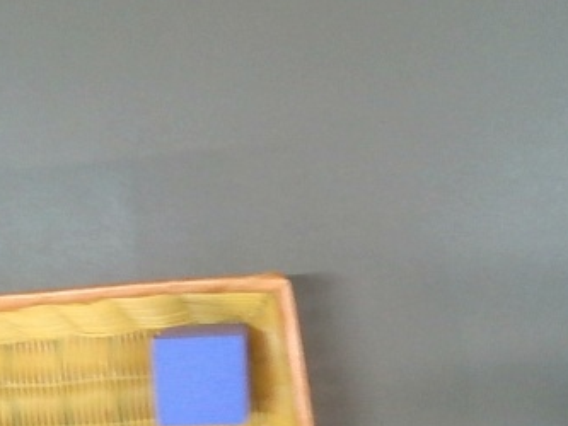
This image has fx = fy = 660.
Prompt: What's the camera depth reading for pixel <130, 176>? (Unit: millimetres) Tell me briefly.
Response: Around 507mm.

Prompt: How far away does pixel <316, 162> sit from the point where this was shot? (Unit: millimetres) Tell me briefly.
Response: Looks like 505mm.

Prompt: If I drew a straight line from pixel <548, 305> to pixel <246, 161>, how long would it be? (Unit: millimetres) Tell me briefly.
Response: Close to 248mm.

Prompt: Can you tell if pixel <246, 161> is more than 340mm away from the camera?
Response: yep

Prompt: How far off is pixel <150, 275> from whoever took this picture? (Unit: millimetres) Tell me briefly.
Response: Around 501mm.

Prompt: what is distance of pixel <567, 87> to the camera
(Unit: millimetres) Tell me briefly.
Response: Maybe 506mm.

